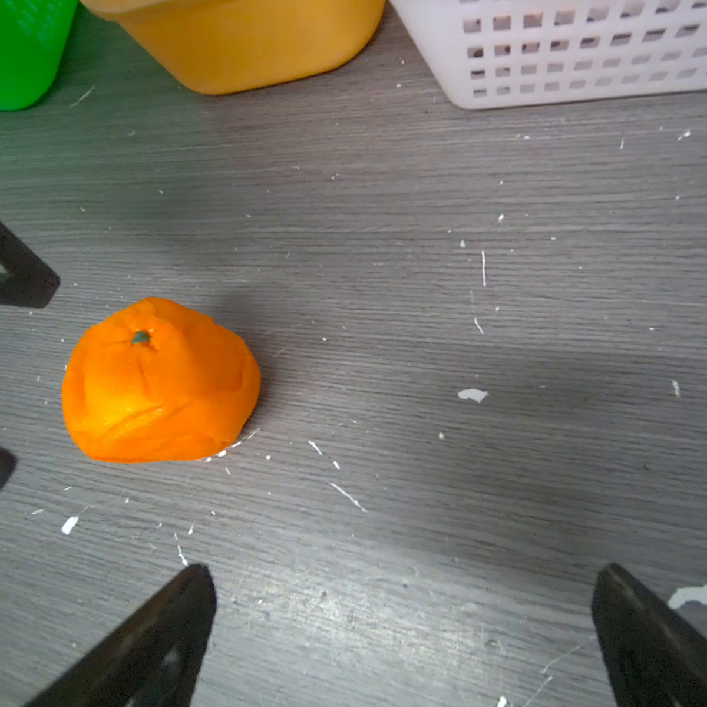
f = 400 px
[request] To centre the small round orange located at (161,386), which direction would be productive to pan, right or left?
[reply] left
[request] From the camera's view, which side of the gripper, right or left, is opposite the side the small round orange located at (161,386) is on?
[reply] right
